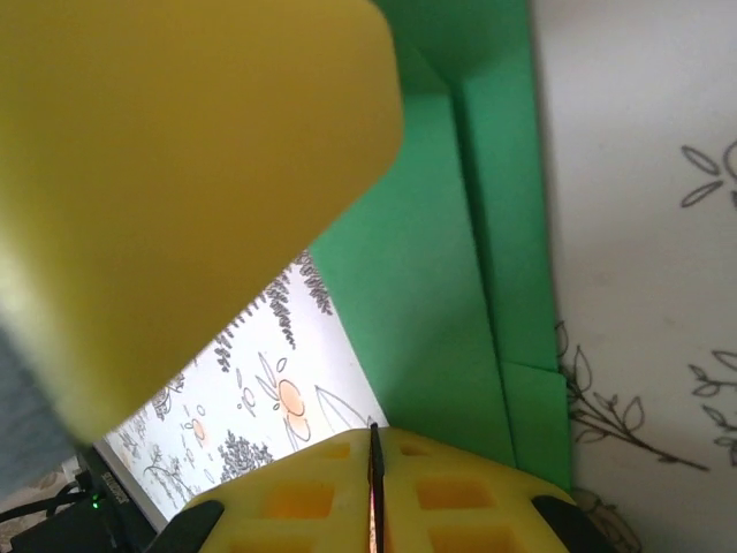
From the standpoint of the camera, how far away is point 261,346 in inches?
4.82

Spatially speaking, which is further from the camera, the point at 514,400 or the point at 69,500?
the point at 69,500

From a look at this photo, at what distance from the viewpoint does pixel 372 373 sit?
8.7 cm

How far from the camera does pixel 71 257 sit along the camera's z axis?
0.085 feet

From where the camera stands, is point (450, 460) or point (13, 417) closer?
point (13, 417)

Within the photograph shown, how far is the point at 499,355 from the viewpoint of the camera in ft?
0.220

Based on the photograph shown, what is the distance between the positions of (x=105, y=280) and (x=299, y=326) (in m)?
0.080

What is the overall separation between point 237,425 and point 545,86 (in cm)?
13.7

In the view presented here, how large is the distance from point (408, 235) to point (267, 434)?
9.2 centimetres

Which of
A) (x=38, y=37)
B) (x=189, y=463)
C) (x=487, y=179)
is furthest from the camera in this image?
(x=189, y=463)

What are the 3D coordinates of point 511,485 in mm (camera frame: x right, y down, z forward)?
(21, 31, 66)

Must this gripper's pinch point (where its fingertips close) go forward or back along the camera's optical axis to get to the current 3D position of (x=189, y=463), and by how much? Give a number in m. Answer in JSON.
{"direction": "forward", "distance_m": 0.107}

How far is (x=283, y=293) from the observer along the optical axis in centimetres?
10.8

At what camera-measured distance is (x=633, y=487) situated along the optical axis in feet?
0.198

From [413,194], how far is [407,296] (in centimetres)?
1.7

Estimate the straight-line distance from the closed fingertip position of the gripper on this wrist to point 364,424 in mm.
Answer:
7

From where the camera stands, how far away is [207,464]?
0.183 metres

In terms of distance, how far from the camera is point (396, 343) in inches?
3.13

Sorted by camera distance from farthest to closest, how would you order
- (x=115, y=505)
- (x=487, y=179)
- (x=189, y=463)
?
(x=115, y=505), (x=189, y=463), (x=487, y=179)

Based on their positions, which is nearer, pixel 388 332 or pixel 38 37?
pixel 38 37

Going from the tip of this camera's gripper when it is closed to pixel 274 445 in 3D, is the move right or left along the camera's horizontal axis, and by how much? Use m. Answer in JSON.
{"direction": "left", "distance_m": 0.030}

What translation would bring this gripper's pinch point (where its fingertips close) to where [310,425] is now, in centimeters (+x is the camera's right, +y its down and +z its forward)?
(-1.7, 0.3, 2.3)

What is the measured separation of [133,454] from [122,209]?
12.13 inches

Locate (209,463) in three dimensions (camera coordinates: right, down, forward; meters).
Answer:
(-0.066, 0.076, 0.181)

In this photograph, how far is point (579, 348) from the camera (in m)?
0.061

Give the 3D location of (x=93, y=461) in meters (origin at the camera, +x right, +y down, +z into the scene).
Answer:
(-0.229, 0.152, 0.366)

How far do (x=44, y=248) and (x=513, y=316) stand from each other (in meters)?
0.055
